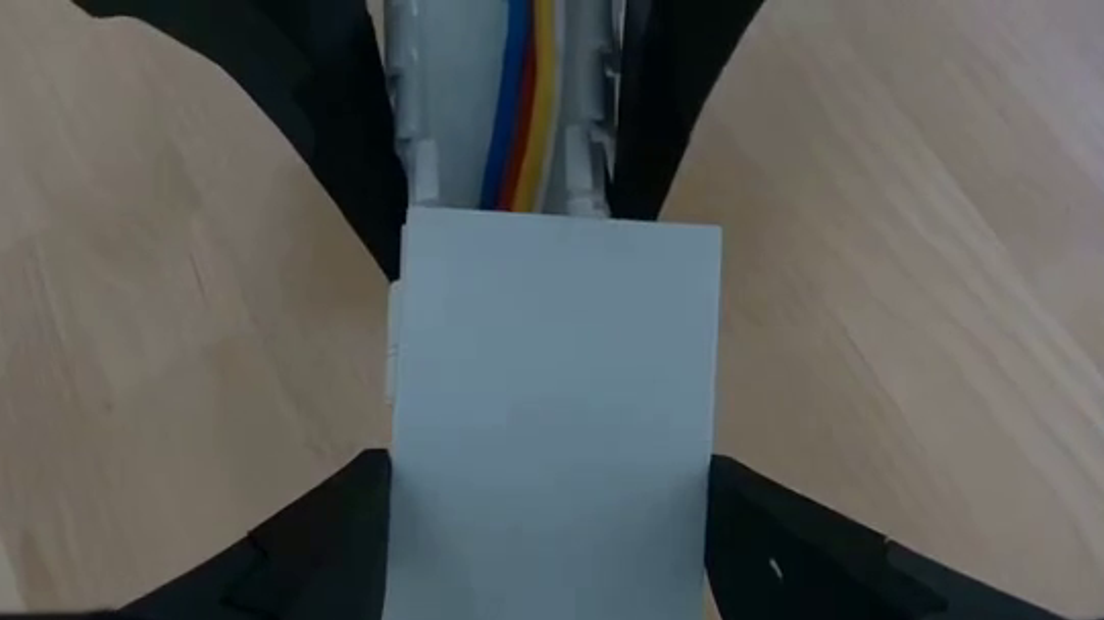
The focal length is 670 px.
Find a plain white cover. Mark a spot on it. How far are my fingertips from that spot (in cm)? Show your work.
Where the fingertips would meet: at (542, 482), depth ≈ 10.9 cm
Plain white cover: at (558, 325), depth ≈ 10.2 cm
Forward = object depth − fingertip depth = 10.2 − 10.9 = -0.7 cm
Right of the fingertips ≈ 0.2 cm
Down from the fingertips ≈ -2.5 cm
Straight-line distance = √(forward² + right² + down²) = √((-0.7)² + 0.2² + (-2.5)²) = 2.6 cm
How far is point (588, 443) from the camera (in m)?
0.100
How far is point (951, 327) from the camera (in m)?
0.179
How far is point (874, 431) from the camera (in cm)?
17.5
